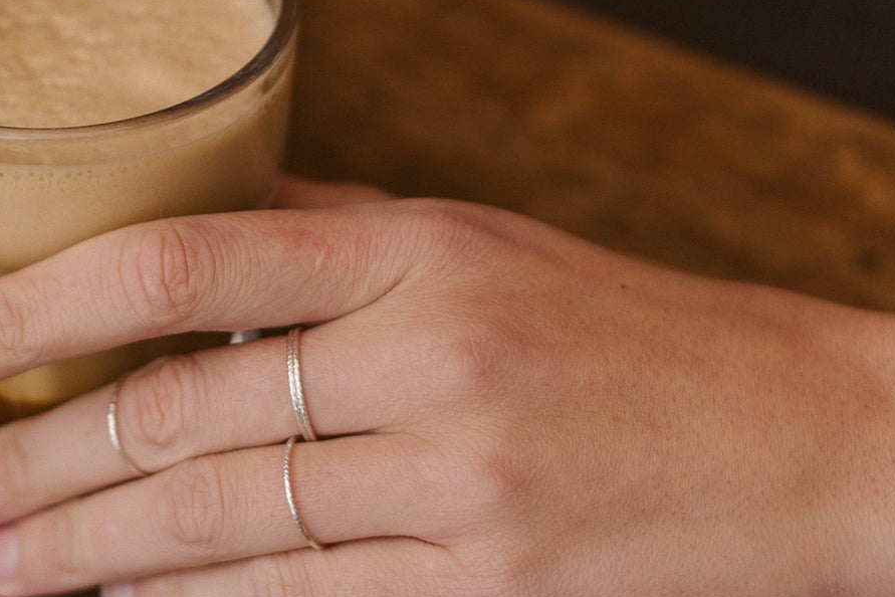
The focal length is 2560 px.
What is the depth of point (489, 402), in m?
0.43
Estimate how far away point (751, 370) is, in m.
0.45
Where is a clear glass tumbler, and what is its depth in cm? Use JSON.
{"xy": [60, 169], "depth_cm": 44.0}
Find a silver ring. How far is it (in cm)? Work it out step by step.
Position in the image: (296, 385)
Edges: (289, 332), (307, 441)
Apparent size = √((307 − 289)² + (441 − 332)²) = 110 px
Physical size ≈ 1.9 cm
Distance from the camera = focal length × physical size ÷ apparent size = 2560 × 1.9 ÷ 110 = 44.2 cm
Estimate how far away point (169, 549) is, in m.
0.45
